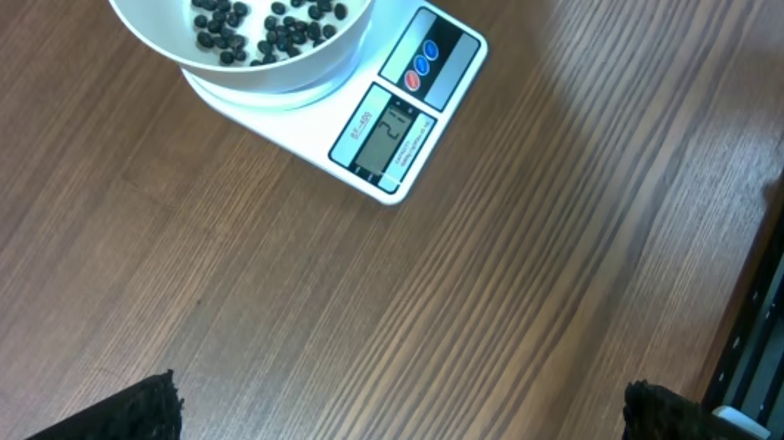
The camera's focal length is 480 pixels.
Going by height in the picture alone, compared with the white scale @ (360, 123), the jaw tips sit lower.
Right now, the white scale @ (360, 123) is 0.28 metres from the gripper tips.
